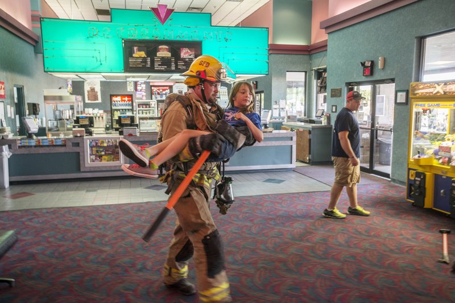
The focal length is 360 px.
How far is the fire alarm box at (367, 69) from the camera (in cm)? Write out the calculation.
Opposite edges: (367, 60), (367, 76)
True span: about 33.2 cm
Span in pixels = 76 - 60 = 16 px
Distance = focal length * true span / span in pixels = 360 * 33.2 / 16 = 747.0 cm
